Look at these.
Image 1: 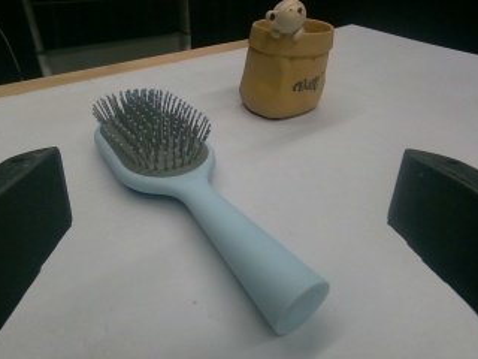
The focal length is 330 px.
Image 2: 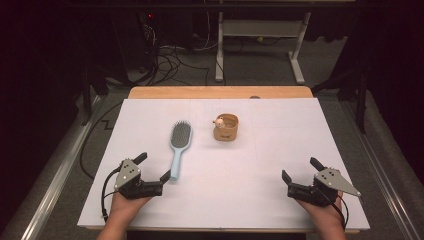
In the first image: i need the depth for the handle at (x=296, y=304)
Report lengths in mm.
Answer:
136
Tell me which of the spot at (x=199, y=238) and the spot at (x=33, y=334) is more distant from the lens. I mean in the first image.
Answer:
spot at (x=199, y=238)
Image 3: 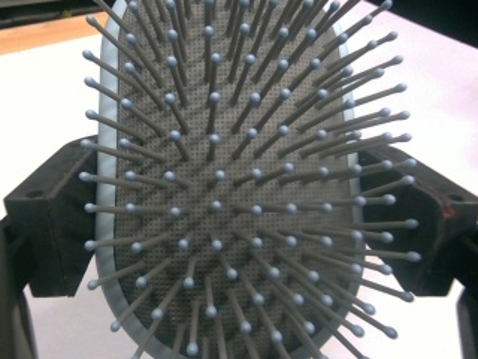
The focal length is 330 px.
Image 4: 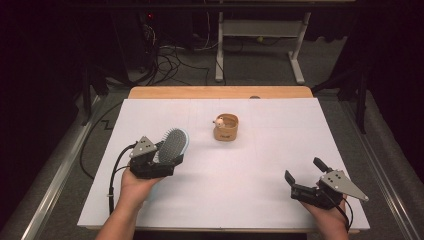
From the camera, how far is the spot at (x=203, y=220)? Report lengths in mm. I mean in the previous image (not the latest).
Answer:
88
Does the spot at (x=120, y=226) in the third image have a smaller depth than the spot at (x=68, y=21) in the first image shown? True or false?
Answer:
true
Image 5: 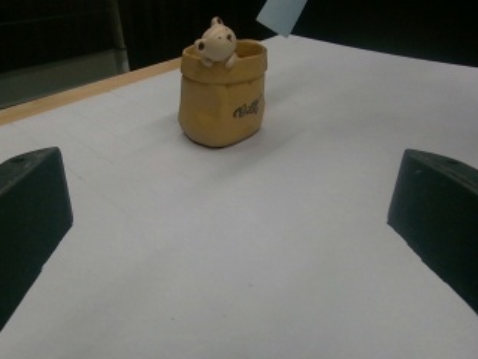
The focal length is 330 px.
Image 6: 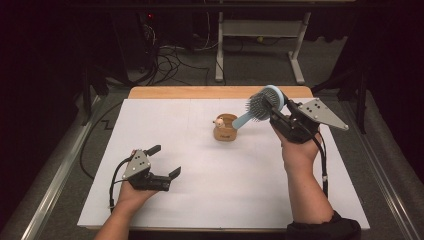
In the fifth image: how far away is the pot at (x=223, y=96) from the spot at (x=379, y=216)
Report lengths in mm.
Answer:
151
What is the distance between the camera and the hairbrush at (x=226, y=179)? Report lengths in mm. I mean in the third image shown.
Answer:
90
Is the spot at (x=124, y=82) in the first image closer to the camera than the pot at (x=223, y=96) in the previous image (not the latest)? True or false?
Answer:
false
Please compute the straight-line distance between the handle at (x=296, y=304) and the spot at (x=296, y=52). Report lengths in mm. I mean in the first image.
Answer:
218
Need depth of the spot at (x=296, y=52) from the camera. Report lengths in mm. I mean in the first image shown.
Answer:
282
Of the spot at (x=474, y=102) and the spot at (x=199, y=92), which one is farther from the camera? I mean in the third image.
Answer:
spot at (x=474, y=102)
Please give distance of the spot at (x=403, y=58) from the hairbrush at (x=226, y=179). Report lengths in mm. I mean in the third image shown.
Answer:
428
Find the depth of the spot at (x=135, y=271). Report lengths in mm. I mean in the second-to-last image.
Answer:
184
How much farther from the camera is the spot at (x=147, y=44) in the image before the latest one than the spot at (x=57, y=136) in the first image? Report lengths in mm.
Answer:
1658
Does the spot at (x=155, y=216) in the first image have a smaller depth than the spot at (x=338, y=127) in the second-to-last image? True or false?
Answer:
true
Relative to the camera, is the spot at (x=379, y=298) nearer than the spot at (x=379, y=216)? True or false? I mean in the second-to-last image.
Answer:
true
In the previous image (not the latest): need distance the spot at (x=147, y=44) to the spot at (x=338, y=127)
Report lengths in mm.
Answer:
1887
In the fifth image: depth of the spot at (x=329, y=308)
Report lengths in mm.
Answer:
172
